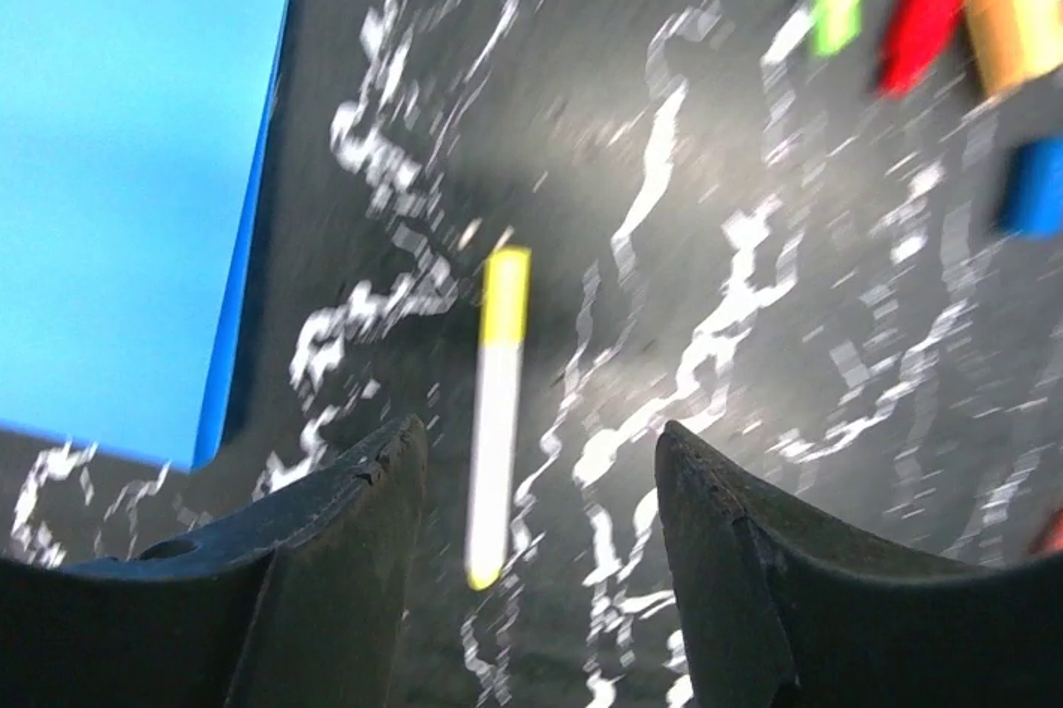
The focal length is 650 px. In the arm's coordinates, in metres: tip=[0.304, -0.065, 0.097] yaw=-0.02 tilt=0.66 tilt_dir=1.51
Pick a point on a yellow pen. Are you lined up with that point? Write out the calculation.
Yellow pen: pixel (494, 415)
Going straight down, the gripper lands at: (533, 356)
Error right in the picture ≈ -0.014 m
Error up in the picture ≈ -0.019 m
Picture right, in the arm's axes = (cos(yaw), sin(yaw)) = (cos(-0.02), sin(-0.02)) = (1.000, -0.020)
Picture up, in the arm's axes = (-sin(yaw), cos(yaw)) = (0.020, 1.000)
Move = error right × picture right + error up × picture up = -0.014 × (1.000, -0.020) + (-0.019) × (0.020, 1.000) = (-0.014, -0.019) m
Goal = tip + move = (0.304, -0.065) + (-0.014, -0.019) = (0.290, -0.084) m
Length of the move = √((-0.014)² + (-0.019)²) = 0.024 m
Lined up (within 0.02 m)? 0.024 ≥ 0.02, so no
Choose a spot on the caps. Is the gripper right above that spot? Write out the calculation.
Caps: pixel (1023, 38)
Going straight down, the gripper lands at: (533, 356)
Error right in the picture ≈ 0.143 m
Error up in the picture ≈ 0.102 m
Picture right, in the arm's axes = (cos(yaw), sin(yaw)) = (cos(-0.02), sin(-0.02)) = (1.000, -0.020)
Picture up, in the arm's axes = (-sin(yaw), cos(yaw)) = (0.020, 1.000)
Move = error right × picture right + error up × picture up = 0.143 × (1.000, -0.020) + 0.102 × (0.020, 1.000) = (0.145, 0.099) m
Goal = tip + move = (0.304, -0.065) + (0.145, 0.099) = (0.449, 0.034) m
Length of the move = √(0.145² + 0.099²) = 0.176 m
Lined up (within 0.02 m)? 0.176 ≥ 0.02, so no
